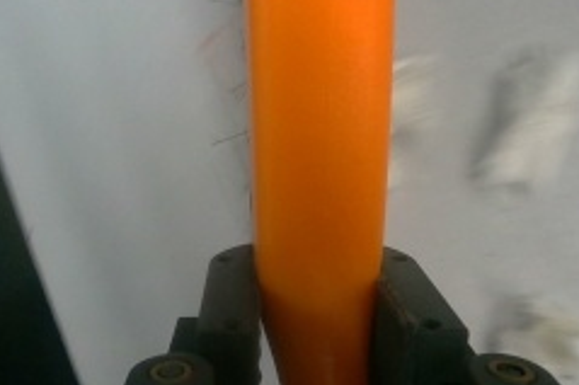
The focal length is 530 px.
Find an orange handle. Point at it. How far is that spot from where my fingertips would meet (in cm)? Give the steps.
Where the fingertips would meet: at (301, 299), depth: about 11.2 cm
Orange handle: at (320, 10), depth: about 7.9 cm
Forward = object depth - fingertip depth = 7.9 - 11.2 = -3.3 cm
Right of the fingertips: about 0.0 cm
Down from the fingertips: about -4.6 cm
Total distance = sqrt(forward^2 + right^2 + down^2) = sqrt((-3.3)^2 + 0.0^2 + (-4.6)^2) = 5.7 cm
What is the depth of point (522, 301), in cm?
15.8
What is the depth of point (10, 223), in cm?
19.1
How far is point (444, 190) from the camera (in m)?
0.16
